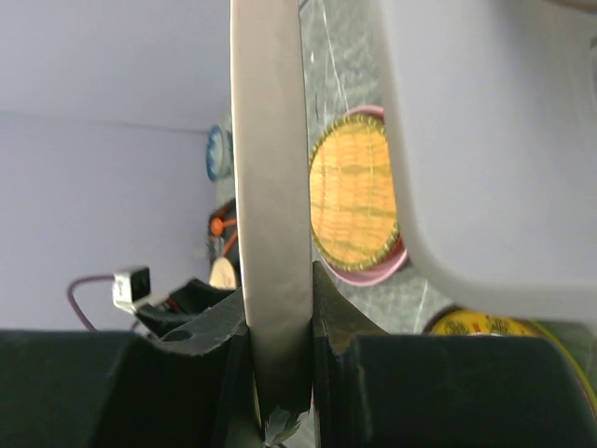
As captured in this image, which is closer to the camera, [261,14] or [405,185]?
[261,14]

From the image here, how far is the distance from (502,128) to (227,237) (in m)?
0.754

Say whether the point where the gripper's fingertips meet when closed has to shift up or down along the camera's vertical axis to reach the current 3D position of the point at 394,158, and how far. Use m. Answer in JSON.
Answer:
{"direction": "up", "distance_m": 0.047}

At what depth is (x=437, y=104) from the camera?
0.563 feet

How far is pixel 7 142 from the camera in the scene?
0.792 m

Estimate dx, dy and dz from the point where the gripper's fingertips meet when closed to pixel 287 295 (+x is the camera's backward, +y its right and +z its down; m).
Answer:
(0.065, 0.001, -0.002)

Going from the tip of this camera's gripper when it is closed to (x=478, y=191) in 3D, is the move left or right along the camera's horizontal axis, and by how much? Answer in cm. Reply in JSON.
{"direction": "right", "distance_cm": 8.8}

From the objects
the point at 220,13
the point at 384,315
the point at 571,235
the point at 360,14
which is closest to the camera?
the point at 571,235

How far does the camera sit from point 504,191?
0.181m

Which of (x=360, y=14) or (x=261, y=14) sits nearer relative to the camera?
(x=261, y=14)

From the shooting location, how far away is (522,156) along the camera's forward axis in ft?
0.626

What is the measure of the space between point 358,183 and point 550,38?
236mm

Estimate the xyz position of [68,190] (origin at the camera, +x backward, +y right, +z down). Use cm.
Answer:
(-83.4, -54.5, -7.2)

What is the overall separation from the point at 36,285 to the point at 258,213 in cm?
90.9

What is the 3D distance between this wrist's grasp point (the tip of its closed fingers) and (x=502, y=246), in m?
0.102

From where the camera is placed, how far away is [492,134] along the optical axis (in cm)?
18.3

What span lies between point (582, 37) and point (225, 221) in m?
0.751

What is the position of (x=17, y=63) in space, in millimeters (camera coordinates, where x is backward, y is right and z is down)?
(-651, -517, -284)

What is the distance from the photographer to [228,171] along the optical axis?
769mm

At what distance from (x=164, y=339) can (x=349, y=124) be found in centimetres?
38.2

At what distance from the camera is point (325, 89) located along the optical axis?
1.696ft

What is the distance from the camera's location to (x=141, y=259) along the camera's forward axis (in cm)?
88.7

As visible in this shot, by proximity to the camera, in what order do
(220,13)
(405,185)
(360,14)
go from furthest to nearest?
(220,13)
(360,14)
(405,185)

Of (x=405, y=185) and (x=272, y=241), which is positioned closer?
(x=272, y=241)

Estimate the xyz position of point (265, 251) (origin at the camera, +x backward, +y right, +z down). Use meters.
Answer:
(-0.081, -0.009, 0.006)

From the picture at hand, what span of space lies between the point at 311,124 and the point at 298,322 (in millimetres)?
495

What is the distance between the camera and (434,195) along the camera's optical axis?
6.39 inches
